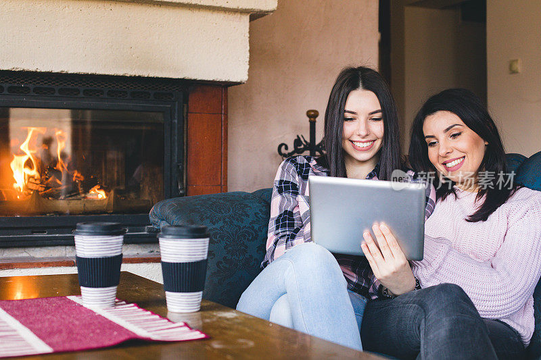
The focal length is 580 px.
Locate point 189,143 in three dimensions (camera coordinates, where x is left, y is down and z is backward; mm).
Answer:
(347, -157, -2488)

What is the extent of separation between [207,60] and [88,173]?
692 millimetres

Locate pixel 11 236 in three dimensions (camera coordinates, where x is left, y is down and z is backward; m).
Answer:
(1.03, 0.23, -2.29)

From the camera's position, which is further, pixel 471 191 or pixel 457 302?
pixel 471 191

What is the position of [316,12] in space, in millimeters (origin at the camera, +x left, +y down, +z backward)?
(-247, -908, -3135)

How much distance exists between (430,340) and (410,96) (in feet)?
13.9

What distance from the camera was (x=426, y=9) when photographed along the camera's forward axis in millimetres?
4988

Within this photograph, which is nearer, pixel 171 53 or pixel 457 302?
pixel 457 302

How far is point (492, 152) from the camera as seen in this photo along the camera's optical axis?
1.55 metres

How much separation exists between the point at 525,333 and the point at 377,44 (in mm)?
2188

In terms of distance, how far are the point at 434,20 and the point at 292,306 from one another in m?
4.47

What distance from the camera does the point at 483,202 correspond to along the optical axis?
1.48 meters

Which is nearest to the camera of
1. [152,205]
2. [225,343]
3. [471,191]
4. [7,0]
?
[225,343]

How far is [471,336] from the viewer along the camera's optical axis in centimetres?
95

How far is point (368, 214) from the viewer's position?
1.23m

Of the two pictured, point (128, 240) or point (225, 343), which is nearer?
point (225, 343)

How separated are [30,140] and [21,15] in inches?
19.7

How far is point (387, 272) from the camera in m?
1.29

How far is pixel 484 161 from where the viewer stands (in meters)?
1.57

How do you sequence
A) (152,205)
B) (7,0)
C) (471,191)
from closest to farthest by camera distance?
(471,191), (7,0), (152,205)

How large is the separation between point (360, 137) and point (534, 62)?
2525mm

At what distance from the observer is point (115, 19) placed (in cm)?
224

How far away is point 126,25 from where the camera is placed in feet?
7.39
